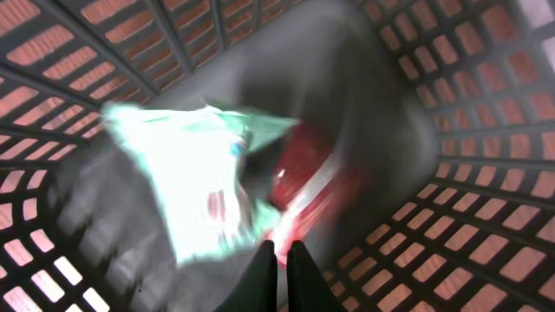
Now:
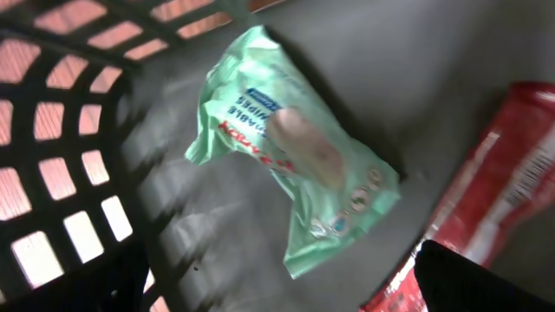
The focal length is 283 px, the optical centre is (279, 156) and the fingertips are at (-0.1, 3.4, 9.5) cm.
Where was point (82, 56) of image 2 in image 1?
[21, 169]
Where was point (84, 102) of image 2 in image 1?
[24, 198]
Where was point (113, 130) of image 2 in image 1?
[47, 212]
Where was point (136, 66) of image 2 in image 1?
[56, 164]
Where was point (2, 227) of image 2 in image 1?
out of view
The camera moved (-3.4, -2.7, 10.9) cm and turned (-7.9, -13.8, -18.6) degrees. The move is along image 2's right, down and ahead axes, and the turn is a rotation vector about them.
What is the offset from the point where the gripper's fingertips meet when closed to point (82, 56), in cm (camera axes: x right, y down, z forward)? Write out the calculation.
Same point in image 1: (21, 169)
Lens distortion: small
Corrected for the turn = (21, 169) rotated by (7.9, 13.8, 18.6) degrees = (134, 70)
Disparity in x = 134 - 82 = 52 px
Pixels from centre = 134 - 279 = -145 px
Depth = (focal length · move right - pixels from centre · move ahead) / disparity = (283 · (-3.4) - (-145) · 10.9) / 52 = (-962.2 - (-1580.5)) / 52 = 618.3 / 52 = 11.9 cm
Right of the camera ≈ -8.4 cm
Down from the camera ≈ -4.3 cm
Offset = (right, down, depth) - fingertips = (-8.4, -4.3, 11.9) - (-0.1, 3.4, 9.5) = (-8.3, -7.7, 2.4) cm
Between the fingers? no
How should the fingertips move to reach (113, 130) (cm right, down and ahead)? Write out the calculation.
Same point in image 1: (47, 212)
Lens distortion: small, but the point shifts too little to triangulate reliably
Depth by eye ≈ 17.3 cm
Right of the camera ≈ -10.3 cm
Down from the camera ≈ -1.6 cm
Offset = (right, down, depth) - fingertips = (-10.3, -1.6, 17.3) - (-0.1, 3.4, 9.5) = (-10.2, -5.0, 7.8) cm
Between the fingers? no
